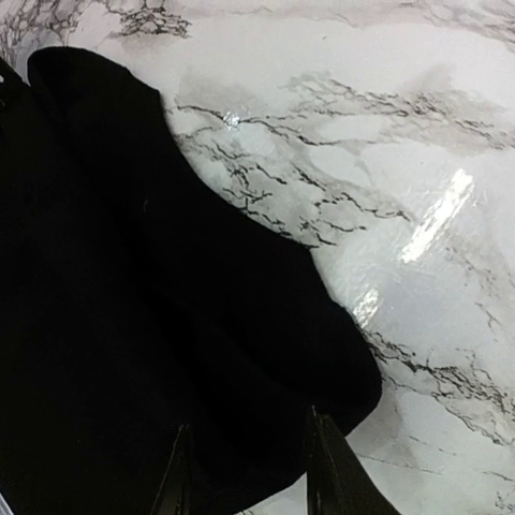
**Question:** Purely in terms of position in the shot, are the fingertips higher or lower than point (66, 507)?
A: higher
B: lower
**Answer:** A

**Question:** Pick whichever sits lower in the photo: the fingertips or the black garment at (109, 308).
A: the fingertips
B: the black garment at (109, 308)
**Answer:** A

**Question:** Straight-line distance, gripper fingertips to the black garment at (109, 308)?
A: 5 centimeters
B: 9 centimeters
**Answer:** B

